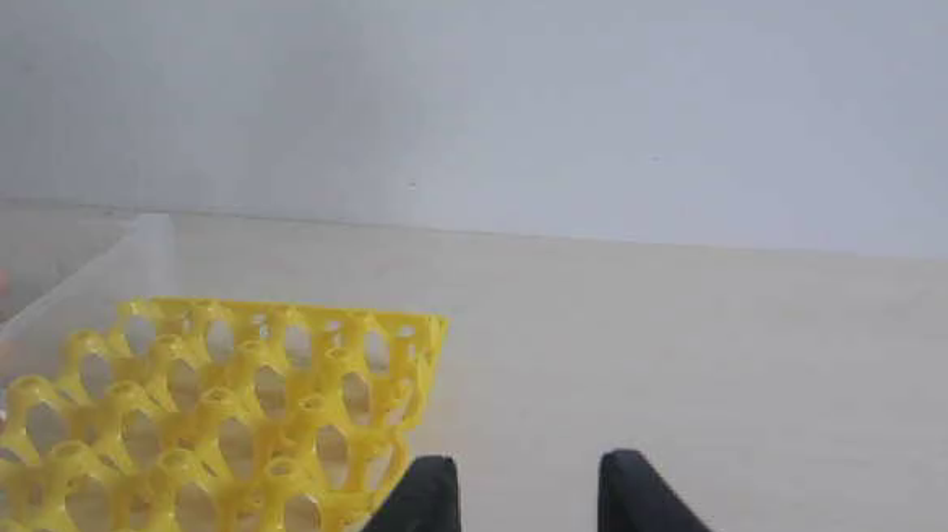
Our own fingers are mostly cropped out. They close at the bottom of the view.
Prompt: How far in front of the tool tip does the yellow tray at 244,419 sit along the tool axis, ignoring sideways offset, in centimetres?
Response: 25.0 centimetres

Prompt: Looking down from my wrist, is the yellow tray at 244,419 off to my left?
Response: Yes

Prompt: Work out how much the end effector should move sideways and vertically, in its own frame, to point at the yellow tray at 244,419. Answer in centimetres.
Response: Left 13.3 centimetres, down 12.4 centimetres

